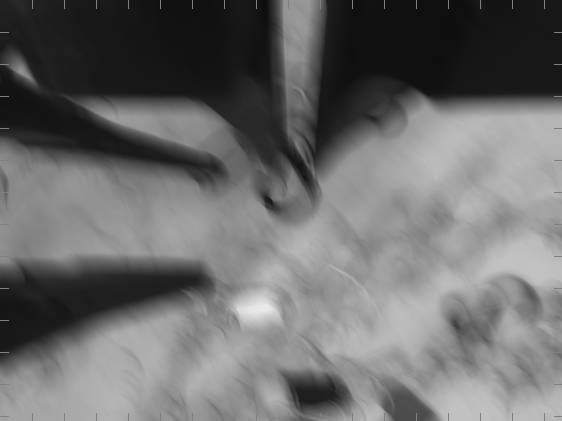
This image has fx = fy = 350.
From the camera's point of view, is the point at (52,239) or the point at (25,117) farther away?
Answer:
the point at (52,239)
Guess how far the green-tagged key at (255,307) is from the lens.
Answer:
24.0 cm
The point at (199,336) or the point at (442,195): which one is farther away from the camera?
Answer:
the point at (199,336)
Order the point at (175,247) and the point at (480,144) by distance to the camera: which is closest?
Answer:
the point at (480,144)
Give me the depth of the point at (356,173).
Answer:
22.2 cm
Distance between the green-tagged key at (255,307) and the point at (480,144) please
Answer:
17.8 cm
